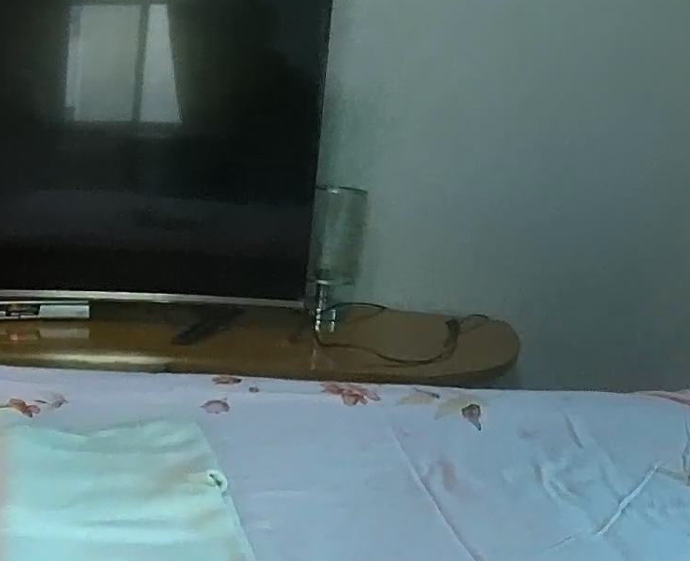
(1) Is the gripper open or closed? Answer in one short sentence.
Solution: No gripper is visible in the photo, so that can't be told.
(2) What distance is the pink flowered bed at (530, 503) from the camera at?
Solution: 620 mm
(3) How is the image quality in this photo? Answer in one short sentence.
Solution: The photo is dim and somewhat soft, with fine details blurred.
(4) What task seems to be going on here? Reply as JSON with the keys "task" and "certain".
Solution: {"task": "possibly folding or laying out a cloth on a bed", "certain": false}
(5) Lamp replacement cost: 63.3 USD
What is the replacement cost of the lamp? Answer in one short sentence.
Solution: The lamp's replacement cost is 63.3 USD.
